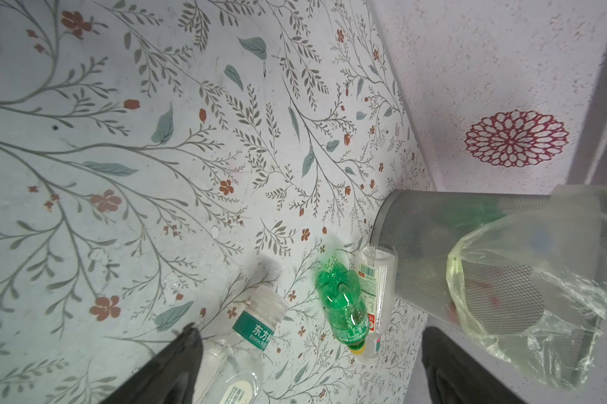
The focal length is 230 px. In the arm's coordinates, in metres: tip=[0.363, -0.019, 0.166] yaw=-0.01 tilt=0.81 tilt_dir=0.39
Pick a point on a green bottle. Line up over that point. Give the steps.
Green bottle: at (338, 285)
Spot straight below the gripper: (182, 244)
Error right in the image ≈ 0.174 m
Error up in the image ≈ -0.087 m
Image right, in the arm's axes = (cos(yaw), sin(yaw)) = (cos(-0.01), sin(-0.01)) = (1.000, -0.010)
Image up, in the arm's axes = (-sin(yaw), cos(yaw)) = (0.010, 1.000)
Move = error right × image right + error up × image up = 0.174 × (1.000, -0.010) + (-0.087) × (0.010, 1.000) = (0.173, -0.089) m
Goal = tip + move = (0.363, -0.019) + (0.173, -0.089) = (0.536, -0.108) m
Distance to move = √(0.173² + (-0.089)²) = 0.195 m
Lined up before the move (within 0.02 m)? 0.195 ≥ 0.02, so no
